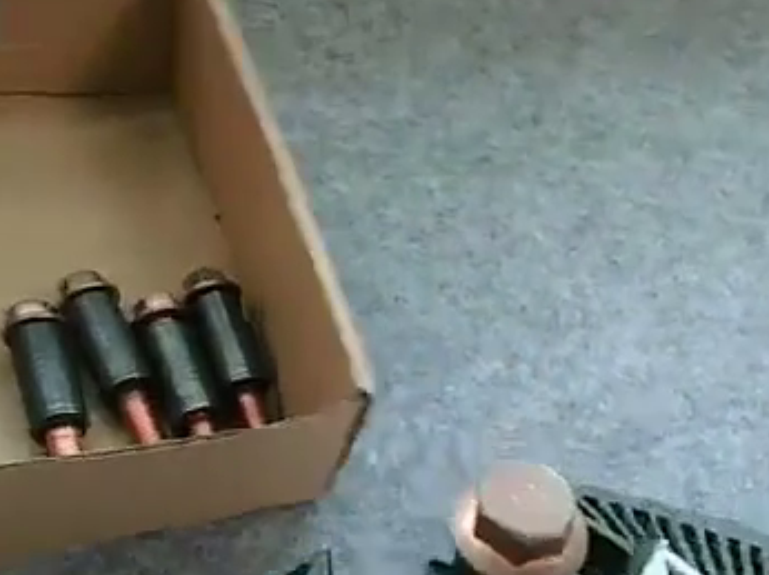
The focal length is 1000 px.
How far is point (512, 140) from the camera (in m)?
0.43
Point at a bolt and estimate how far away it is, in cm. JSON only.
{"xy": [525, 518], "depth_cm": 14.1}
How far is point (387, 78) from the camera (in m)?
0.43
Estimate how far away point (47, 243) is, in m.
0.34
